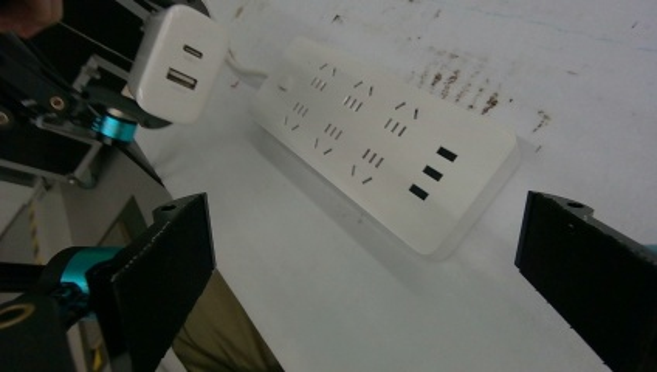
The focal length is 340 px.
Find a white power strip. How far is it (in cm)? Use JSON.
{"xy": [419, 158], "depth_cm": 20.7}
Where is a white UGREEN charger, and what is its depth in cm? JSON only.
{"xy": [183, 48], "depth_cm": 14.5}
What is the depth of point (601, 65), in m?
0.20
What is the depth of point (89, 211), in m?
1.67
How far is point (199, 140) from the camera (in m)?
0.39
